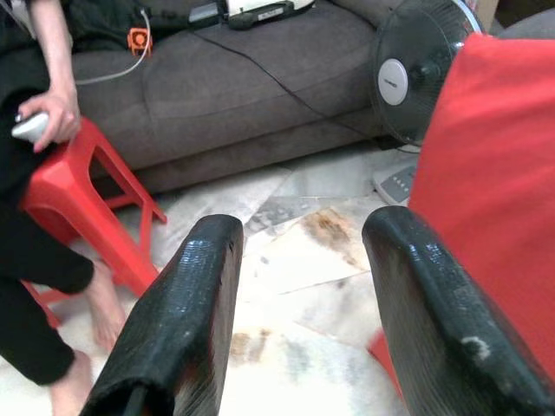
Point 81,268 — depth?
Options: 13.7 inches | 6.5 inches | 29.2 inches | 62.2 inches
29.2 inches
Using depth, how far is point 30,308 from point 205,198?
Options: 36.4 inches | 22.8 inches
22.8 inches
depth from camera for point 167,87
Options: 36.0 inches | 17.0 inches | 161.2 inches | 76.2 inches
36.0 inches
How much distance separates the camera from point 30,308?
Options: 27.4 inches | 13.4 inches | 56.2 inches | 6.5 inches
27.4 inches
What depth would a depth sensor at the camera report for point 383,385?
Options: 19.6 inches | 27.8 inches | 39.5 inches
27.8 inches
Tell me the distance from the viewpoint to point 375,205.
Options: 79.9 inches | 41.3 inches
41.3 inches
What's the depth to point 205,198?
Options: 91.8 inches | 45.9 inches | 183.6 inches | 366.9 inches
45.9 inches
What's the z-distance of point 330,202 from the camera?
Options: 423.8 inches | 197.3 inches | 91.8 inches | 42.7 inches
42.7 inches
